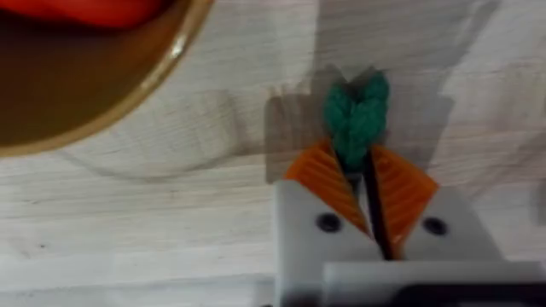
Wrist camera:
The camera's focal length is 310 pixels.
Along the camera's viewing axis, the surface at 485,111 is 0.174 m out.
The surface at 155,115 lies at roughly 0.174 m from the camera.
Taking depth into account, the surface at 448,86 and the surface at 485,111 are 0.028 m apart.
